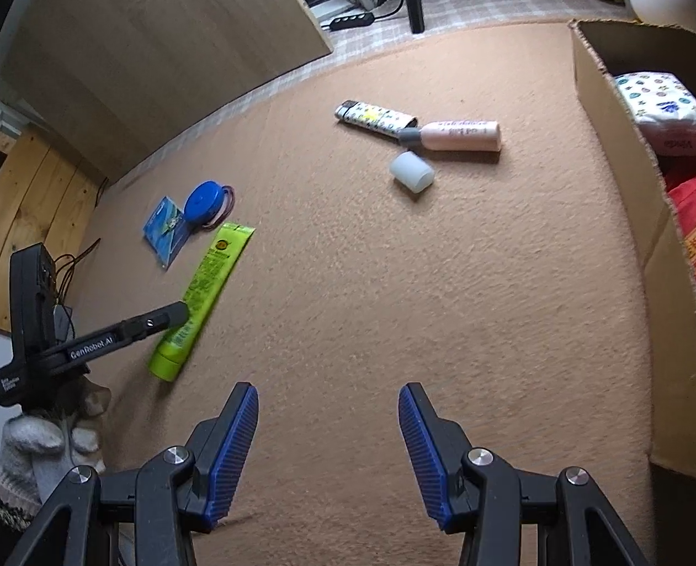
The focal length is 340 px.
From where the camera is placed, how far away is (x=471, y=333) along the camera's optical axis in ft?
0.571

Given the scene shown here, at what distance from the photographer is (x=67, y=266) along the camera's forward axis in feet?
1.754

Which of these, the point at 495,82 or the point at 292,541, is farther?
the point at 495,82

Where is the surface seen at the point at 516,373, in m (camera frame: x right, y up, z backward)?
(0.087, -0.045, -0.155)

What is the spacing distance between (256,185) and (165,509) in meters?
0.301

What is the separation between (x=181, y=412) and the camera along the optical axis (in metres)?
0.254

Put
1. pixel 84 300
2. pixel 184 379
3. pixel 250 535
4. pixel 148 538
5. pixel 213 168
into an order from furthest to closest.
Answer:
pixel 84 300 > pixel 213 168 > pixel 184 379 > pixel 250 535 > pixel 148 538

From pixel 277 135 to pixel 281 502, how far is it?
332 millimetres

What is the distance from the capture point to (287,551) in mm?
167

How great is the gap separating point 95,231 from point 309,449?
25.28 inches

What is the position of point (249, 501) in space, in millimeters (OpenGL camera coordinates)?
(-66, -151, -194)

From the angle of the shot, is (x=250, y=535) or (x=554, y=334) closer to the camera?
(x=554, y=334)

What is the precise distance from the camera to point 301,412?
8.01 inches

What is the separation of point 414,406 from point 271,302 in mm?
170

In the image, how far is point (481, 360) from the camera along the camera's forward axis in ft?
0.546

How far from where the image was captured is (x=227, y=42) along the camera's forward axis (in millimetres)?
346

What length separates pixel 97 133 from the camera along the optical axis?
0.473 meters
